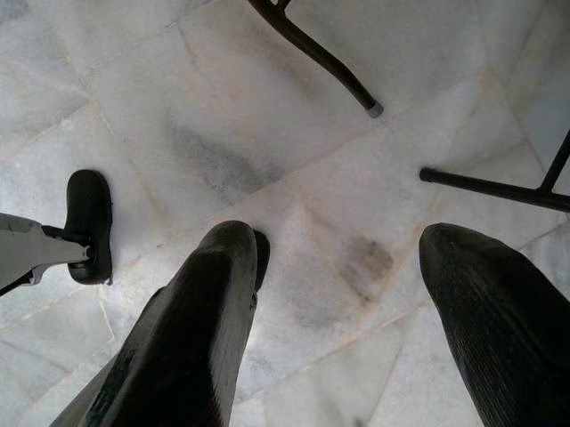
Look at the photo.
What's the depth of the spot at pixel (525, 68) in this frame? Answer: The z-distance from the camera to the spot at pixel (525, 68) is 642mm.
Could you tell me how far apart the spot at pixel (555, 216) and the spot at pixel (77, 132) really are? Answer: The vector from the spot at pixel (555, 216) to the spot at pixel (77, 132) has a length of 876mm.
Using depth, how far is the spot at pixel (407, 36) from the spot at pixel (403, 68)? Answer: The spot at pixel (407, 36) and the spot at pixel (403, 68) are 57mm apart.
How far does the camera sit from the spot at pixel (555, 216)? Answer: The spot at pixel (555, 216) is at a depth of 659mm.
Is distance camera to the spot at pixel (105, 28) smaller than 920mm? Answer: yes
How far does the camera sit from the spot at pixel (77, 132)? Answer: The spot at pixel (77, 132) is at a depth of 622mm.
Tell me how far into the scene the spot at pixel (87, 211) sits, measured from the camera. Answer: The photo places the spot at pixel (87, 211) at a depth of 591mm.
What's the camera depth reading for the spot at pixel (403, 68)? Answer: From the viewpoint of this photo, the spot at pixel (403, 68) is 634mm away.
